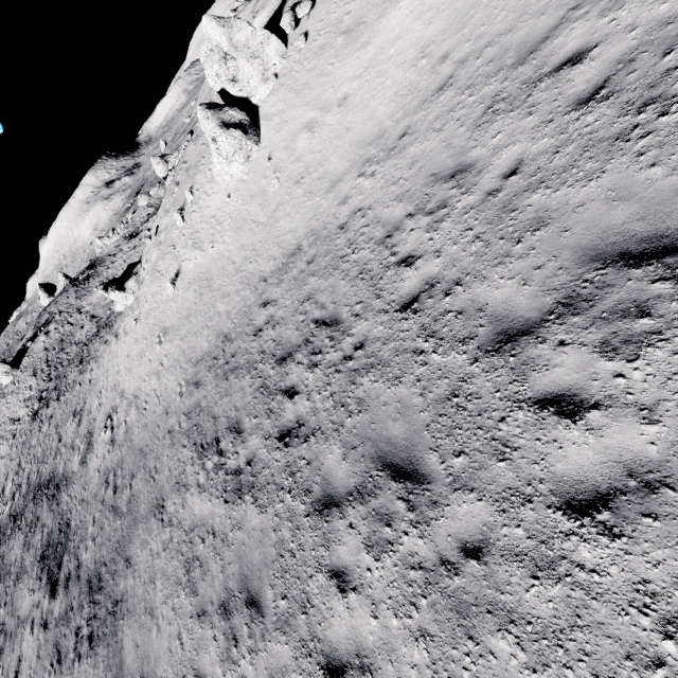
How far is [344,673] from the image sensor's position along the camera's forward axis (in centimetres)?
465

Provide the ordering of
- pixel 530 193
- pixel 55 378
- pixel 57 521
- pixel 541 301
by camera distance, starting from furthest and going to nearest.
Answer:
pixel 55 378 → pixel 57 521 → pixel 530 193 → pixel 541 301

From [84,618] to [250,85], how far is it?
834 inches

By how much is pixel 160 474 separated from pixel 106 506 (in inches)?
168

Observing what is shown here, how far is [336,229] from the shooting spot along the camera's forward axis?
9.88 meters

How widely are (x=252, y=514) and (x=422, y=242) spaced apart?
6.93 meters

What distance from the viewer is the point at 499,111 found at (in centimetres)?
654

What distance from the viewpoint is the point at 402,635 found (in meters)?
4.29

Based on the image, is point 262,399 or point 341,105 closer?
point 262,399

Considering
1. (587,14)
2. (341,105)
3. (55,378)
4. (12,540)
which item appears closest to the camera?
(587,14)

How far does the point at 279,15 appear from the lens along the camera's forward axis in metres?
16.5

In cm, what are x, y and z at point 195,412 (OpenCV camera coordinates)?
(-495, 254, 1170)

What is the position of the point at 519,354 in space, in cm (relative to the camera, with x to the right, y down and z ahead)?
(243, 21, 455)

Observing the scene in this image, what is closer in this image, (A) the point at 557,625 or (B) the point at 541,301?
(A) the point at 557,625

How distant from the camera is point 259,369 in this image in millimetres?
9922

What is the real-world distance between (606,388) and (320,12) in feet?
56.6

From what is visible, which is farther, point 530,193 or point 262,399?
point 262,399

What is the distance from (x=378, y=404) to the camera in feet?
20.2

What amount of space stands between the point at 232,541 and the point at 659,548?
750cm

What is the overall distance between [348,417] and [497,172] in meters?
5.28

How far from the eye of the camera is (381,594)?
469 centimetres

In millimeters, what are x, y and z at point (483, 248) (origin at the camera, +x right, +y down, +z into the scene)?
(2439, -1528, 5719)

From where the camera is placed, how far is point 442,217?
6742 mm
